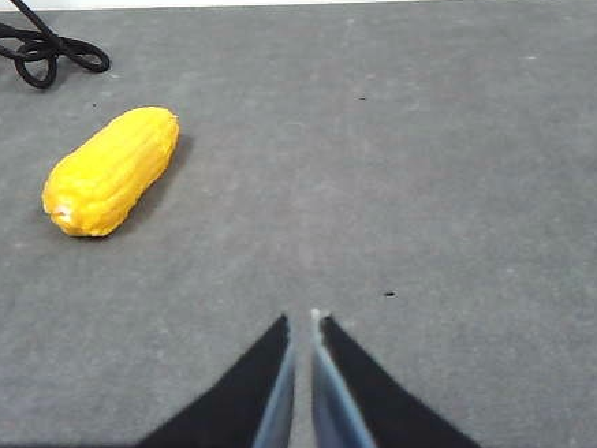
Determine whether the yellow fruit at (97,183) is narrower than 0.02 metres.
No
